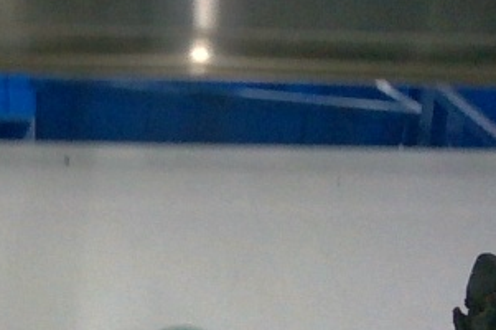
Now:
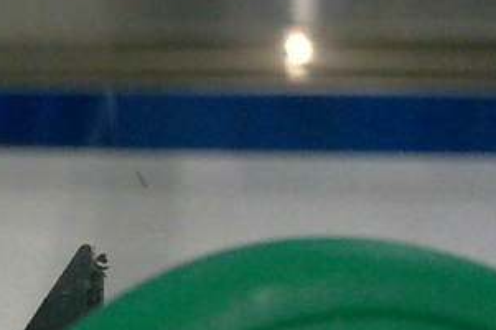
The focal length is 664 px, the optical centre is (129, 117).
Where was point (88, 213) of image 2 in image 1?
[22, 183]
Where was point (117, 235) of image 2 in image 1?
[44, 198]
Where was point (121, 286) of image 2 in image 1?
[50, 228]
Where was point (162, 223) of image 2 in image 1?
[82, 189]
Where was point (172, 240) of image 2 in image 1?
[90, 199]
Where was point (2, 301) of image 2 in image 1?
out of view
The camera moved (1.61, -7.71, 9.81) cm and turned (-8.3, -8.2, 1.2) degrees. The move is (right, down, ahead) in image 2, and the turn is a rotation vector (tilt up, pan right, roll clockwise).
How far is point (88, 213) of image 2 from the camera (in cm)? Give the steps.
Same point in image 1: (22, 183)
Lens distortion: small
Corrected for the turn = (22, 183) rotated by (8.3, 8.2, -1.2) degrees = (119, 87)
Shift in y = 87 - 213 = -126 px
Pixels from centre = 87 - 117 = -30 px
Depth = (focal length · move down - pixels from centre · move ahead) / shift = (664 · (-7.71) - (-30) · 9.81) / (-126) = (-5119.44 - (-294.3)) / (-126) = -4825.14 / (-126) = 38.3 cm
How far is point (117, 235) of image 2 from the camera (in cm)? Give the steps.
Same point in image 1: (44, 198)
Lens distortion: small
Corrected for the turn = (44, 198) rotated by (8.3, 8.2, -1.2) degrees = (141, 102)
Shift in y = 102 - 235 = -133 px
Pixels from centre = 102 - 117 = -15 px
Depth = (focal length · move down - pixels from centre · move ahead) / shift = (664 · (-7.71) - (-15) · 9.81) / (-133) = (-5119.44 - (-147.15)) / (-133) = -4972.29 / (-133) = 37.4 cm
